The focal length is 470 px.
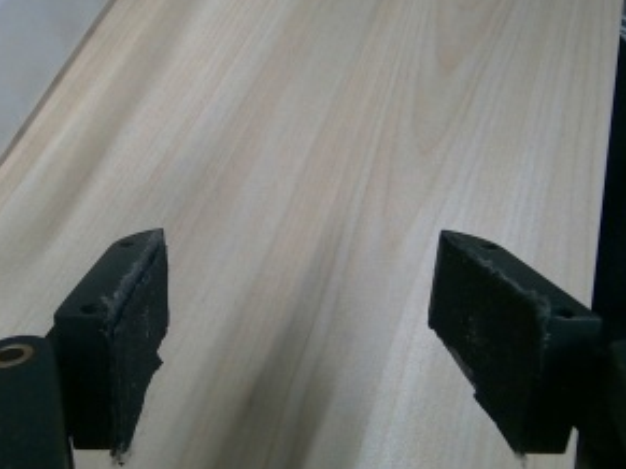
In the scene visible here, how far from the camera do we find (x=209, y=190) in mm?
154

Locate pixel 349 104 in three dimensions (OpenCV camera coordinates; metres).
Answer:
(0.013, -0.049, 0.179)

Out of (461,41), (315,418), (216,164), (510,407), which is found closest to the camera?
(510,407)

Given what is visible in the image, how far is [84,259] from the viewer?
0.14 m

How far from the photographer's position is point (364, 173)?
0.554 feet

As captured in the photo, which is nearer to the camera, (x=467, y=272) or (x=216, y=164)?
(x=467, y=272)

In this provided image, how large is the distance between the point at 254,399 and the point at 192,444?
0.82 inches

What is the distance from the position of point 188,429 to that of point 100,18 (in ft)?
0.50

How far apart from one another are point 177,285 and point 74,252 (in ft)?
0.11

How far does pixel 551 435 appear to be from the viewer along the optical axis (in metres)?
0.07

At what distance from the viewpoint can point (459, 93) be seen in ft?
0.63

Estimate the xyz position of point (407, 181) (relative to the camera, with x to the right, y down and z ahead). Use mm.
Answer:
(33, -19, 171)

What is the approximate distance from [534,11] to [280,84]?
0.13 metres

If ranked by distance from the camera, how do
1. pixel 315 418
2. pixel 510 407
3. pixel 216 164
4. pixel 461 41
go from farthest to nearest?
1. pixel 461 41
2. pixel 216 164
3. pixel 315 418
4. pixel 510 407

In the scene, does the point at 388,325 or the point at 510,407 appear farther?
the point at 388,325

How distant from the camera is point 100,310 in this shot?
0.07 meters

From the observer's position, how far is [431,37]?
201mm

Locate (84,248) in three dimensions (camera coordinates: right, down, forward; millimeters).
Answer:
(-71, 4, 138)

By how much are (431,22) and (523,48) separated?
4.1cm

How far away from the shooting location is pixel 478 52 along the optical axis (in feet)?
0.67

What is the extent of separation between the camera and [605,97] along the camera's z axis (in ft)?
0.68

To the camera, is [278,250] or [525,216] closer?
[278,250]
